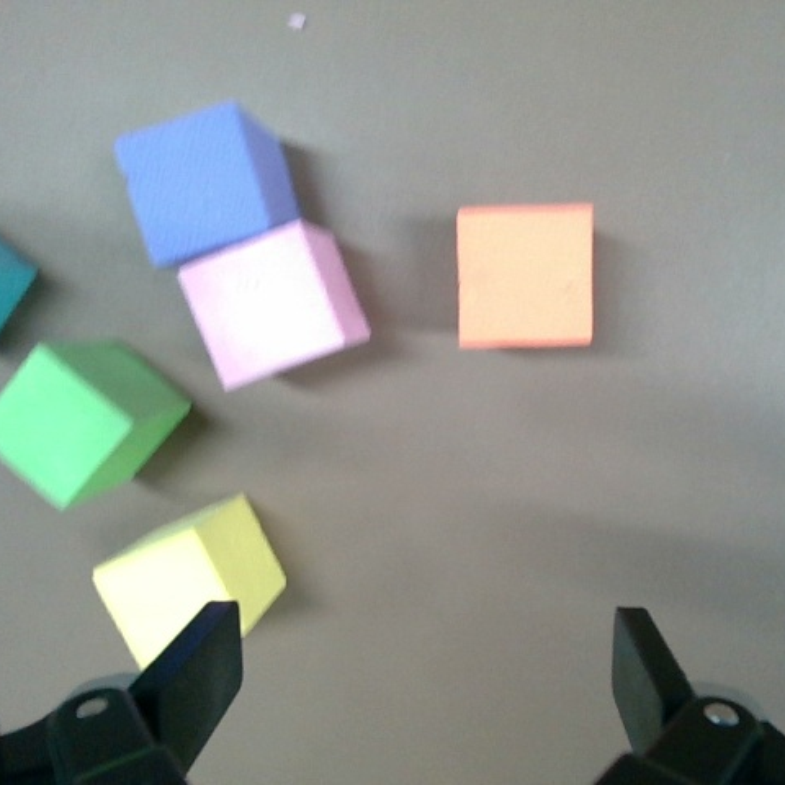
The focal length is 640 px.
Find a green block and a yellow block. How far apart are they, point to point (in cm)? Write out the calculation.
Green block: at (79, 419), depth ≈ 30.8 cm
Yellow block: at (187, 578), depth ≈ 31.9 cm
Gap in the image plane ≈ 9.4 cm
Depth gap = 31.9 − 30.8 = 1.1 cm
Straight-line distance = √(gap in the image plane² + depth gap²) = √(9.4² + 1.1²) = 9.5 cm
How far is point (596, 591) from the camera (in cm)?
37.0
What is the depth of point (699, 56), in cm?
32.0
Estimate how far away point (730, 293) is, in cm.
33.8
